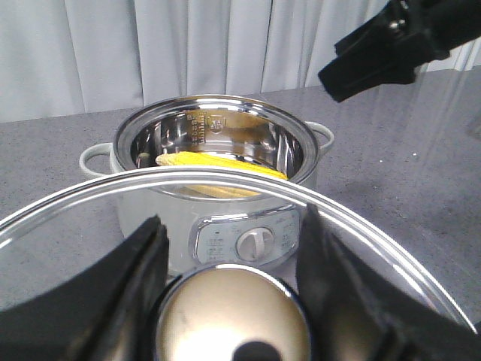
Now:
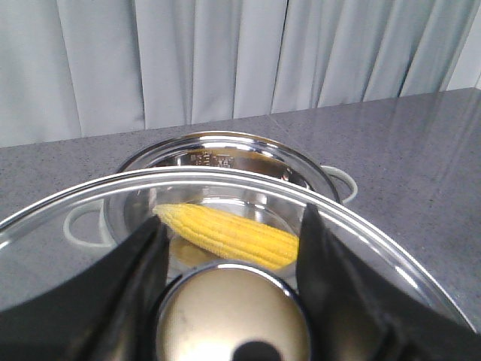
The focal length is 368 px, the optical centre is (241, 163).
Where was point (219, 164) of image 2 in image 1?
[213, 124]
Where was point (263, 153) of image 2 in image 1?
[250, 112]
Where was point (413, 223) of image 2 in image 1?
[389, 179]
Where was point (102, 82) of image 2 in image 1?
[104, 60]
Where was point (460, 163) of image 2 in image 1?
[435, 132]
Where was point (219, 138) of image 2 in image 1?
[212, 101]
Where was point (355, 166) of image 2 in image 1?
[338, 135]
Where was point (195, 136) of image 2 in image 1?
[190, 98]
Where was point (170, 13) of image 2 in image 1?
out of view
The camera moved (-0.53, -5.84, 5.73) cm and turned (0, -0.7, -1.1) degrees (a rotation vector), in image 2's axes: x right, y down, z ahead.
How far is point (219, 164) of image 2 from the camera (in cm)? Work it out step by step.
Same point in image 1: (213, 124)
Lens distortion: small
Without the rotation = (213, 124) rotated by (0, 0.7, 1.1) degrees = (218, 124)
Disparity in y = 124 − 164 = -40 px
Pixels from centre = 124 − 163 = -39 px
Depth = (focal length × move down − pixels from centre × move ahead) ÷ disparity = (368 × (-5.84) − (-39) × 5.73) ÷ (-40) = (-2149.12 − (-223.47)) ÷ (-40) = -1925.65 ÷ (-40) = 48.1 cm
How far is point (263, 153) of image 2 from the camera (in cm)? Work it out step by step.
Same point in image 1: (250, 112)
Lens distortion: small
Without the rotation = (250, 112) rotated by (0, 0.7, 1.1) degrees = (255, 112)
Disparity in y = 112 − 153 = -41 px
Pixels from centre = 112 − 163 = -51 px
Depth = (focal length × move down − pixels from centre × move ahead) ÷ disparity = (368 × (-5.84) − (-51) × 5.73) ÷ (-41) = (-2149.12 − (-292.23)) ÷ (-41) = -1856.89 ÷ (-41) = 45.3 cm
